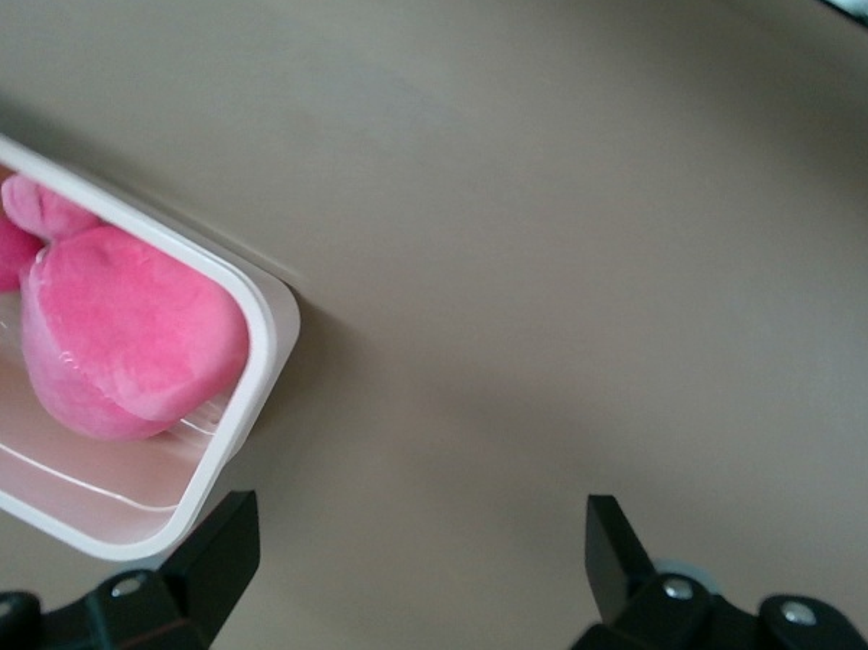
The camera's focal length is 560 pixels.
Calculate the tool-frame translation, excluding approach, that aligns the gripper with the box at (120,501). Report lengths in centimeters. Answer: 26.1 left, then 12.8 down
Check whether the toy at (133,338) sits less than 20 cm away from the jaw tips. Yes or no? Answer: No.
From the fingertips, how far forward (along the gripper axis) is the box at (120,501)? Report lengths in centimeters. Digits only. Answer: 26.6
